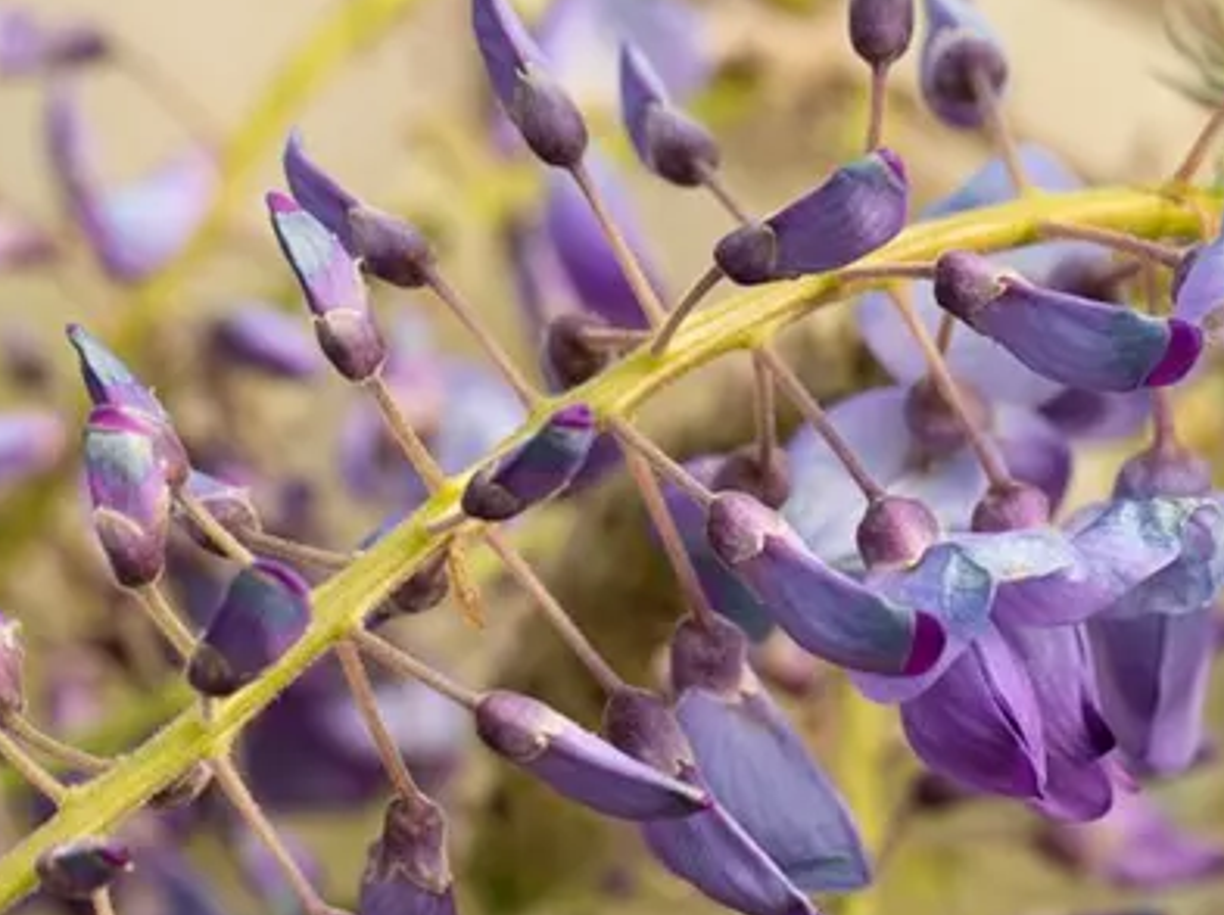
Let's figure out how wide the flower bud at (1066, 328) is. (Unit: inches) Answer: 0.2 in
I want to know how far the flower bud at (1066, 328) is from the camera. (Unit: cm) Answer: 25.0 cm
